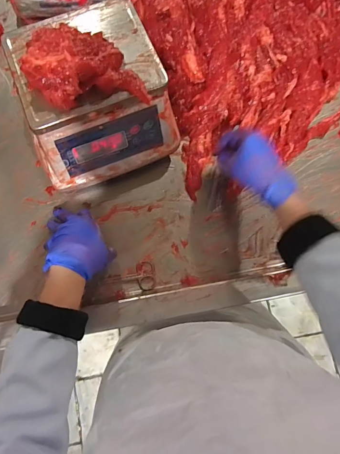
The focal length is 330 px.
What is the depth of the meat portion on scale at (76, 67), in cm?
44.9
